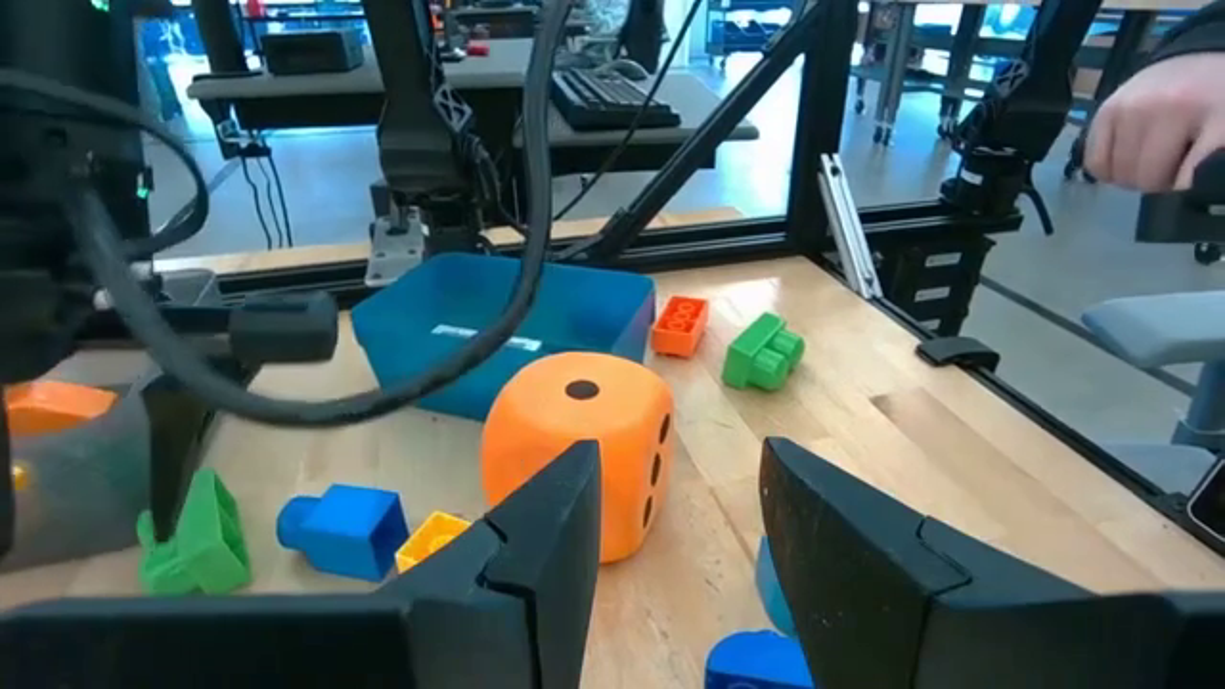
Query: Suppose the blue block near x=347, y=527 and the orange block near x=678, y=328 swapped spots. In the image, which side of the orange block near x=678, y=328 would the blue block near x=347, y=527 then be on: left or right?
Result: Right
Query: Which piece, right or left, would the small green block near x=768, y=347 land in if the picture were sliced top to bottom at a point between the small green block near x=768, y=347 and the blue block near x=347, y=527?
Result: Right
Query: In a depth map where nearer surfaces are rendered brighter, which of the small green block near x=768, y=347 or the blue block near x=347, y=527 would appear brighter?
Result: The blue block
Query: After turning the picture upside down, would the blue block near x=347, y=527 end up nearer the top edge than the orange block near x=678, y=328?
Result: Yes
